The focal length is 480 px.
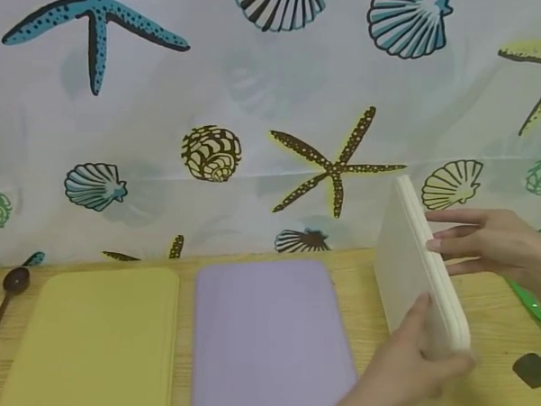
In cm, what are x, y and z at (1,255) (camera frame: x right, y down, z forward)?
(-44.1, 9.6, 76.4)

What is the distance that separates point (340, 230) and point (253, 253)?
0.151m

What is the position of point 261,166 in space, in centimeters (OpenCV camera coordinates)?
(-1.3, -5.7, 67.7)

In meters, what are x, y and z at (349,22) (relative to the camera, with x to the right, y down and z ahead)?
(0.089, -0.225, 0.553)

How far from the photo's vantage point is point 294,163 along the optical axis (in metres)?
0.677

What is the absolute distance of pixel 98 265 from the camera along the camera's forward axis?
0.788m

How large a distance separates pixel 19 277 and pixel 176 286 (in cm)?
25.7

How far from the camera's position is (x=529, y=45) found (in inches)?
23.37

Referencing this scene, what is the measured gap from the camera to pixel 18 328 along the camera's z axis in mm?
681

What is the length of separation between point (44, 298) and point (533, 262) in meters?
0.666

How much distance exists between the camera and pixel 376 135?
0.667 metres

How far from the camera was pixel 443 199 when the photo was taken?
0.767 metres

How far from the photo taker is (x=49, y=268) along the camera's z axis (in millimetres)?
774

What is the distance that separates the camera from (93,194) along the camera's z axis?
68.6 cm

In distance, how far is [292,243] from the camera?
0.806 metres
